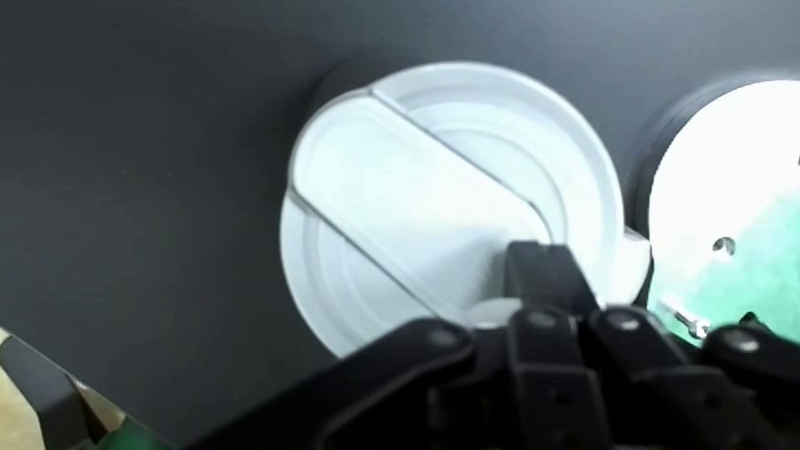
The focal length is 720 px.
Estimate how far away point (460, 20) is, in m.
0.395
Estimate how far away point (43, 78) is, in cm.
37.8
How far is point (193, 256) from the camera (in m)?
0.408
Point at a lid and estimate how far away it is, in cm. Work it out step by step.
Position in the image: (450, 161)
Endpoints: (280, 230), (612, 167)
Size in the image = √((612 − 280)² + (230 − 167)²) = 338 px
Physical size ≈ 8.5 cm
Distance = focal length × physical size / size in the image = 720 × 8.5 / 338 = 18.1 cm
